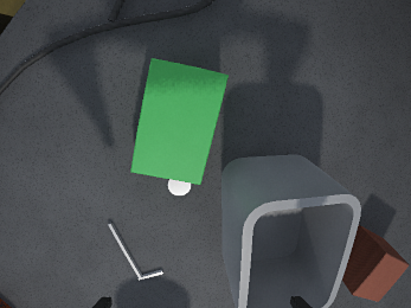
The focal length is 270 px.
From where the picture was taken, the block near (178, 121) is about 17 cm away.
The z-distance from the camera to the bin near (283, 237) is 24 cm.
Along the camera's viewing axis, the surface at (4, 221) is 21 cm out.
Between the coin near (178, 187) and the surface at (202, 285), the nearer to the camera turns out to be the coin near (178, 187).
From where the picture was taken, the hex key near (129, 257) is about 23 cm away.
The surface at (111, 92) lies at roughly 19 cm from the camera.
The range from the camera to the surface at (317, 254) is 20 cm.
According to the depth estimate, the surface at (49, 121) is 19 cm from the camera.
